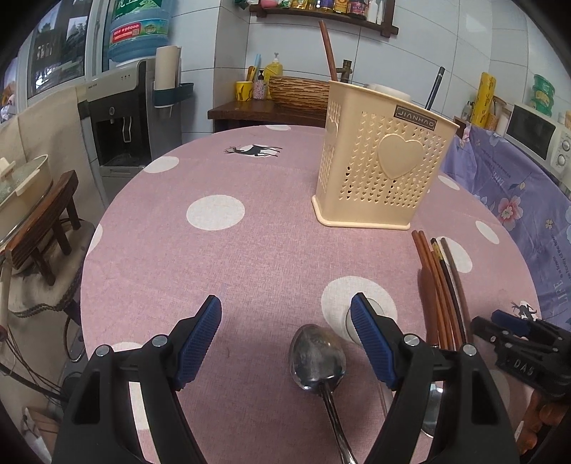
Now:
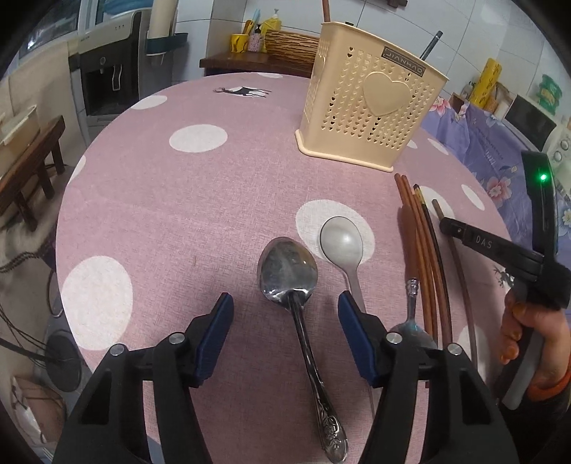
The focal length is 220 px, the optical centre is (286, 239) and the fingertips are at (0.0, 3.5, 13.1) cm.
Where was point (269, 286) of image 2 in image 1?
[301, 375]
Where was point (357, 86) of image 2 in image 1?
[372, 152]
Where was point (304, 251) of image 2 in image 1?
[330, 335]
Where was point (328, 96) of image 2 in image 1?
[344, 166]
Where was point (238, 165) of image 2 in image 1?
[259, 244]
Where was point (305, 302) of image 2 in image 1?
[335, 387]
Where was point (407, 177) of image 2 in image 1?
[423, 232]
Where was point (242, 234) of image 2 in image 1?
[271, 324]
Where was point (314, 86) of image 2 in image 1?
[328, 155]
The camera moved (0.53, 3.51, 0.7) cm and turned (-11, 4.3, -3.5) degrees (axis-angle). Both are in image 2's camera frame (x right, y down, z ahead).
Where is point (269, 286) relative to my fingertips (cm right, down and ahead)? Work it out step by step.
Match in image 1: (301, 375)
Lens distortion: too large to triangulate
Depth ≈ 12.9 cm
Right of the camera = (x − centre x) × depth ÷ focal length = (269 − 286) × 12.9 ÷ 220 = -1.0 cm
Down from the camera = (y − centre y) × depth ÷ focal length = (286 − 239) × 12.9 ÷ 220 = 2.8 cm
From the fingertips = (right, down, depth) − fingertips = (-1.0, 2.8, 12.9) − (0.0, 3.5, 13.1) = (-1.0, -0.7, -0.2) cm
Between the fingers? yes
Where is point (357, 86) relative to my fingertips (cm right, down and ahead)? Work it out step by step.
Match in image 1: (372, 152)
Lens distortion: too large to triangulate
Depth ≈ 16.6 cm
Right of the camera ≈ 7.0 cm
Down from the camera ≈ -14.9 cm
From the fingertips = (right, down, depth) − fingertips = (7.0, -14.9, 16.6) − (0.0, 3.5, 13.1) = (7.0, -18.4, 3.5) cm
Between the fingers? no
